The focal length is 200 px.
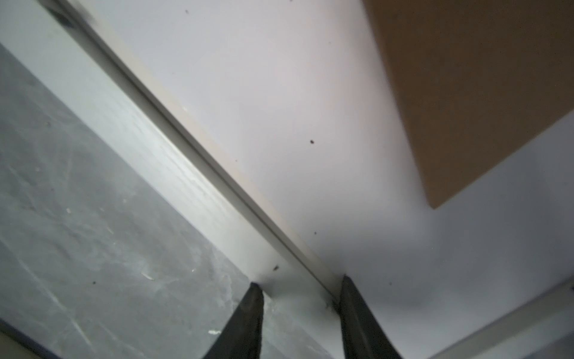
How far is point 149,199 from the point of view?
101 millimetres

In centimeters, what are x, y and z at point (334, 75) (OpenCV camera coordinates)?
(1.3, -3.4, 7.4)

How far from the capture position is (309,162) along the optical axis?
0.288 feet

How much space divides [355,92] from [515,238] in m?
0.102

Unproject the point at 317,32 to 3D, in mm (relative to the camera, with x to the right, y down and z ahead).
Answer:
(6, -46, 69)

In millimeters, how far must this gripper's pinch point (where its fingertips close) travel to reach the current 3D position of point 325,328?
24

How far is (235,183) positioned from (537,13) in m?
0.123

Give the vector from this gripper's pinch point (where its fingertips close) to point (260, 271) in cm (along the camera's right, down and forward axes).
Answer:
(-1.5, -1.2, -0.9)

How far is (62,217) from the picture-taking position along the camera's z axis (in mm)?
103

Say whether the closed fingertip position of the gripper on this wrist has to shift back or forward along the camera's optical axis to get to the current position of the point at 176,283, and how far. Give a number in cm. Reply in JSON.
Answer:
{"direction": "forward", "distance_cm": 2.1}

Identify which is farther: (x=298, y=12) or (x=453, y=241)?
(x=453, y=241)

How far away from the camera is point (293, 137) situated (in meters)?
0.083

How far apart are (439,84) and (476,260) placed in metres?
0.084

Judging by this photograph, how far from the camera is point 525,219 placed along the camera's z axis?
3.65 inches

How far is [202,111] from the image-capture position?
2.99 inches

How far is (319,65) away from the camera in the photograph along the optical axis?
0.073 metres

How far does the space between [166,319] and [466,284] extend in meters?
0.172

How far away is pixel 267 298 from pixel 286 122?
3.89 inches

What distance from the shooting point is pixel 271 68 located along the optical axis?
7.2 centimetres

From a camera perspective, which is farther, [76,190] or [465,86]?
[76,190]

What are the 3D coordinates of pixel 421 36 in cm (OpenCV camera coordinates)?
(4.1, -4.3, 6.7)

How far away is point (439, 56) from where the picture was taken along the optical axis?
71 mm

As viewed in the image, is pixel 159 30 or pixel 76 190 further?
pixel 76 190

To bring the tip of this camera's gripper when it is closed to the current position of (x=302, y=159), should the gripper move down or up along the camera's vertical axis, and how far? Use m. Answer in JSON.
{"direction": "up", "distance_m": 0.056}

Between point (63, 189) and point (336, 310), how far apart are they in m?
0.144
